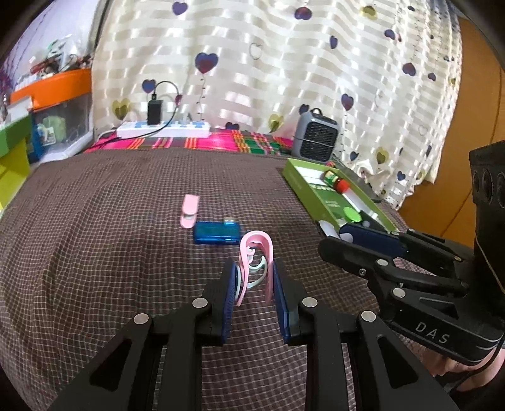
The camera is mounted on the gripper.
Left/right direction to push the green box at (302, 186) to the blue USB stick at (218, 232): left.
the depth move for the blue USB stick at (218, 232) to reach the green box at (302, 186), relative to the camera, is farther
